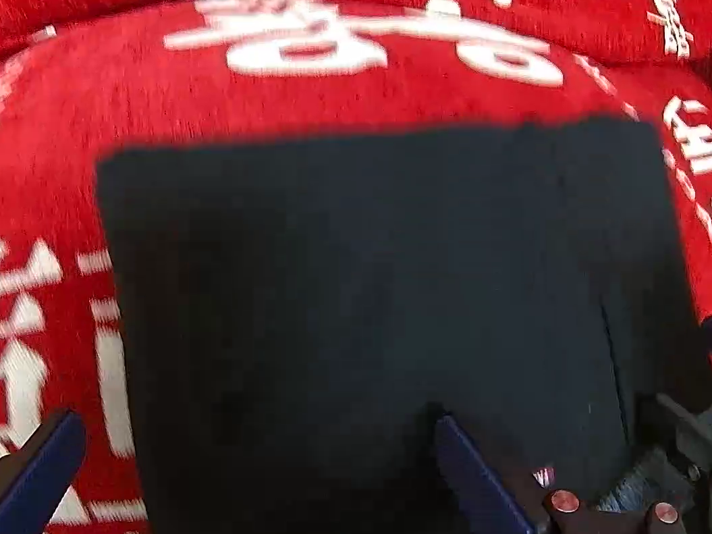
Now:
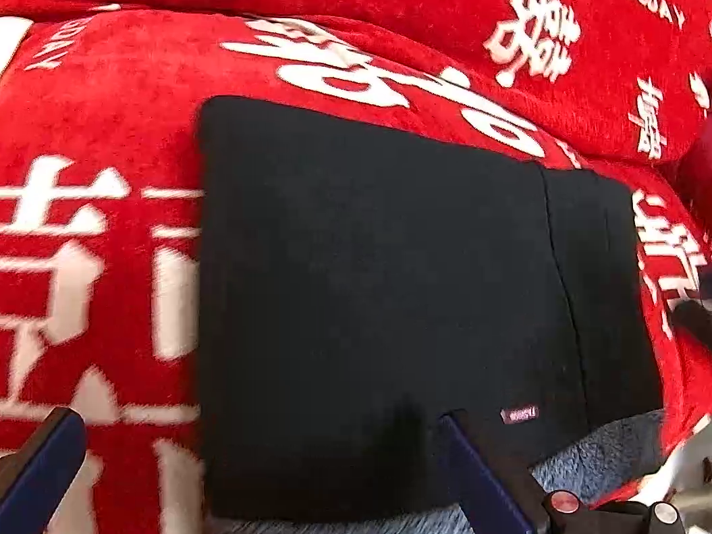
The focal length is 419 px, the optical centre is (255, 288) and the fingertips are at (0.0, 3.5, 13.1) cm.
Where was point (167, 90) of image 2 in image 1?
[97, 128]
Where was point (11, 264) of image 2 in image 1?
out of view
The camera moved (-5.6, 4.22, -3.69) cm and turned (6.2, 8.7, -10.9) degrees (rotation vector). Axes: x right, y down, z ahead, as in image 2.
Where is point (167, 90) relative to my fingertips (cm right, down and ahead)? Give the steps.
In image 1: (97, 128)
Lens distortion: significant, but it mostly cancels in the depth
Corrected for the turn = (97, 128) rotated by (-6.2, -8.7, 10.9) degrees = (59, 136)
Shift in x = 59 − 167 = -108 px
Pixels from centre = 59 − 255 = -196 px
Depth = (focal length × move right − pixels from centre × move ahead) ÷ shift = (419 × (-5.6) − (-196) × (-3.69)) ÷ (-108) = (-2346.4 − 723.24) ÷ (-108) = -3069.64 ÷ (-108) = 28.4 cm
Right of the camera ≈ -6.6 cm
Down from the camera ≈ -14.8 cm
From the fingertips = (right, down, depth) − fingertips = (-6.6, -14.8, 28.4) − (0.0, 3.5, 13.1) = (-6.6, -18.3, 15.3) cm
Is that point where the fingertips would close? no
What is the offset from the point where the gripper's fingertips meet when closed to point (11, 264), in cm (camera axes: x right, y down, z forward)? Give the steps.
In image 1: out of view, so can't triangulate
Depth by eye ≈ 18.6 cm
Right of the camera ≈ -12.3 cm
Down from the camera ≈ -1.2 cm
From the fingertips = (right, down, depth) − fingertips = (-12.3, -1.2, 18.6) − (0.0, 3.5, 13.1) = (-12.3, -4.7, 5.5) cm
Is that point where the fingertips would close? no
